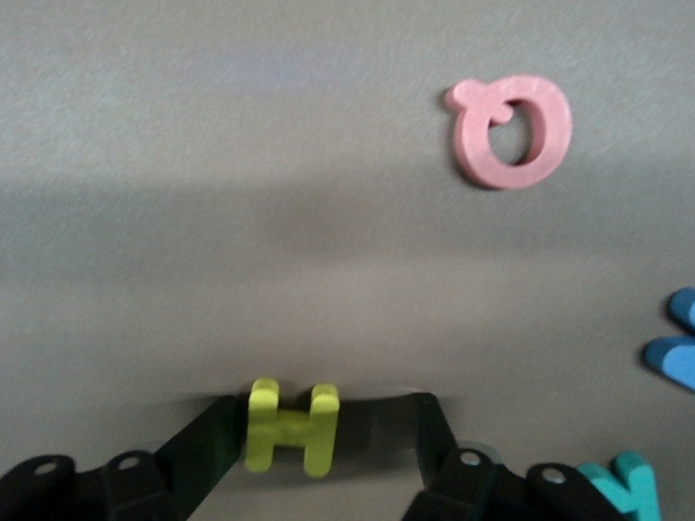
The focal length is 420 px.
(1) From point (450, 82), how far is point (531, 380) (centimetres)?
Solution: Straight line: 10.4cm.
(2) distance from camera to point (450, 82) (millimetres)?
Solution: Close to 124mm.
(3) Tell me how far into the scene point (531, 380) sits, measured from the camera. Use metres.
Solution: 0.147m, roughly.
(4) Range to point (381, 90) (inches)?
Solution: Estimated at 4.9in.
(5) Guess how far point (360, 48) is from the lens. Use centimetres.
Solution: Approximately 12.1cm.
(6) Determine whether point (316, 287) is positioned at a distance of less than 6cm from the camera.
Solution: no
